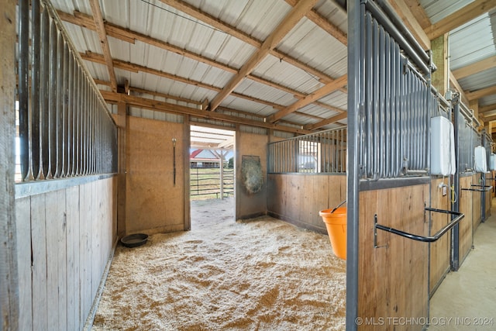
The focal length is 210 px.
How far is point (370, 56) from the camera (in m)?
1.42
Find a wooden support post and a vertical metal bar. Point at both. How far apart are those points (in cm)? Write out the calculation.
Wooden support post: pixel (122, 167), depth ≈ 363.7 cm
Vertical metal bar: pixel (457, 190), depth ≈ 266.6 cm
Gap in the image plane ≈ 484.0 cm
Depth gap = 363.7 − 266.6 = 97.1 cm
Distance = √(gap in the image plane² + depth gap²) = √(484.0² + 97.1²) = 493.6 cm
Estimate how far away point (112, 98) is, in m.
3.54
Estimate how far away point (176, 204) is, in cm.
417.0
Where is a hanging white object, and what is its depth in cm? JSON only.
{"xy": [442, 146], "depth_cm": 195.7}
